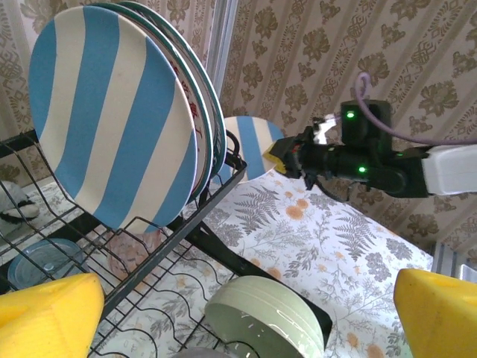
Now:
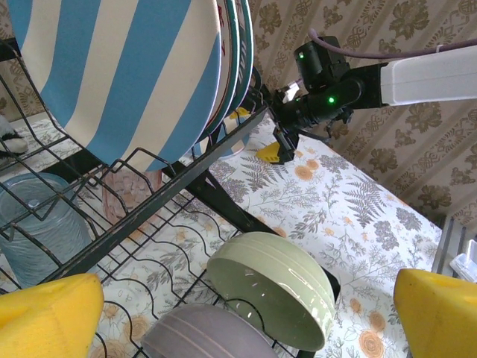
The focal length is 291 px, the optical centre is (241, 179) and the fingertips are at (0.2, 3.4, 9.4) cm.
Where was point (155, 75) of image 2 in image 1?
[148, 157]
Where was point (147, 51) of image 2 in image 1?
[141, 139]
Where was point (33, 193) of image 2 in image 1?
[47, 257]
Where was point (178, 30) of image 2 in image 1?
[163, 124]
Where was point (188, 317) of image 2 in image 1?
out of view
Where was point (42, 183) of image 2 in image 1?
[55, 248]
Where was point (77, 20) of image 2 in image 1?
[85, 118]
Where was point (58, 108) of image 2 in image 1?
[69, 183]
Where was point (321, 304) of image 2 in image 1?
[308, 342]
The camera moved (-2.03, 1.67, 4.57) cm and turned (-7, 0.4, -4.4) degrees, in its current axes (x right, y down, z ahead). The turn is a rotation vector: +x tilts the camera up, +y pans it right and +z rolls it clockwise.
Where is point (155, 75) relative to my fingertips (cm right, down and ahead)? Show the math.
In image 1: (148, 157)
Lens distortion: small
Without the rotation = (148, 157) rotated by (7, -0.4, 4.4) degrees = (147, 113)
Disparity in y = 113 − 75 = 38 px
Pixels from centre = 113 − 179 = -66 px
Depth = (focal length × move down − pixels from centre × move ahead) / disparity = (291 × 1.67 − (-66) × 4.57) / 38 = (485.97 − (-301.62)) / 38 = 787.59 / 38 = 20.7 cm
Right of the camera = (x − centre x) × depth / focal length = (155 − 241) × 20.7 / 291 = -6.1 cm
Down from the camera = (y − centre y) × depth / focal length = (75 − 179) × 20.7 / 291 = -7.4 cm
From the fingertips = (right, down, depth) − fingertips = (-6.1, -7.4, 20.7) − (0.2, 3.4, 9.4) = (-6.3, -10.8, 11.3) cm
Between the fingers? no
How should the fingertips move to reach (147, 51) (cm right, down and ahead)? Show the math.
In image 1: (141, 139)
Lens distortion: small
Without the rotation = (141, 139) rotated by (7, -0.4, 4.4) degrees = (141, 94)
Disparity in y = 94 − 51 = 43 px
Pixels from centre = 94 − 179 = -85 px
Depth = (focal length × move down − pixels from centre × move ahead) / disparity = (291 × 1.67 − (-85) × 4.57) / 43 = (485.97 − (-388.45)) / 43 = 874.42 / 43 = 20.3 cm
Right of the camera = (x − centre x) × depth / focal length = (147 − 241) × 20.3 / 291 = -6.6 cm
Down from the camera = (y − centre y) × depth / focal length = (51 − 179) × 20.3 / 291 = -8.9 cm
From the fingertips = (right, down, depth) − fingertips = (-6.6, -8.9, 20.3) − (0.2, 3.4, 9.4) = (-6.8, -12.3, 10.9) cm
Between the fingers? no
